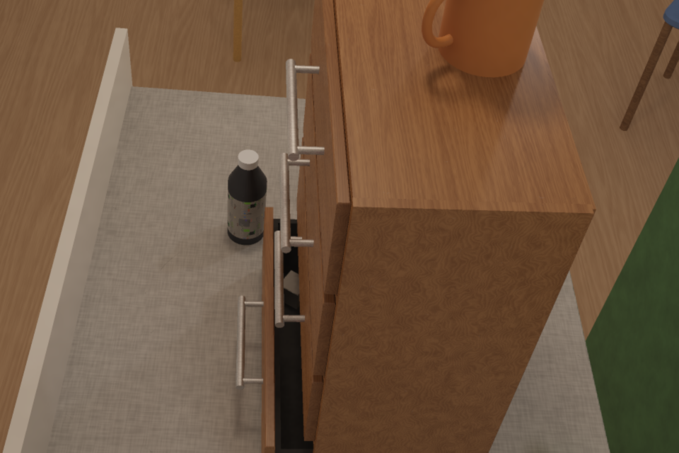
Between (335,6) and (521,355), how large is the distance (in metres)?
0.403

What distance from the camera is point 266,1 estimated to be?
341.2cm

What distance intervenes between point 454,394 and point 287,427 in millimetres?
329

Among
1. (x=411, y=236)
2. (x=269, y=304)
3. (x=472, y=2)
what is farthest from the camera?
(x=269, y=304)

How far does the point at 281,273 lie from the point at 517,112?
409 mm

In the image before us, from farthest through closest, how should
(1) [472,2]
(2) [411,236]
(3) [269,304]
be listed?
(3) [269,304] > (1) [472,2] > (2) [411,236]

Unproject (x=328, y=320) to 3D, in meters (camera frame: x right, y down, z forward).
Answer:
(-0.011, 0.092, 0.896)

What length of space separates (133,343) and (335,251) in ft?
1.938

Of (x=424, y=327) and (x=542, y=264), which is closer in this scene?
(x=542, y=264)

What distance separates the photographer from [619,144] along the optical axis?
10.054 ft

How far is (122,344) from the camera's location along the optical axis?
1311 mm

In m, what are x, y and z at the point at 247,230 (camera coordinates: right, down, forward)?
(-0.143, 0.006, 1.431)

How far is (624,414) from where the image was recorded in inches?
80.06

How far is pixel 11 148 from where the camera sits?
2776mm

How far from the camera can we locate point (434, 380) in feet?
3.142

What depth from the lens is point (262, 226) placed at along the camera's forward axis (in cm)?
144.5

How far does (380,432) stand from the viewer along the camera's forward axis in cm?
103.2

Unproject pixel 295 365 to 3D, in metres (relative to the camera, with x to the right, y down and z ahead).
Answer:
(-0.062, 0.196, 1.299)

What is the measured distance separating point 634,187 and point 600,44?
0.747 metres

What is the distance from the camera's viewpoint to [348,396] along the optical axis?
0.971m

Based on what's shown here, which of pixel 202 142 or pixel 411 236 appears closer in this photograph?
pixel 411 236

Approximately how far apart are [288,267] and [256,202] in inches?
4.46

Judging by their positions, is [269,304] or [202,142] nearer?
[269,304]
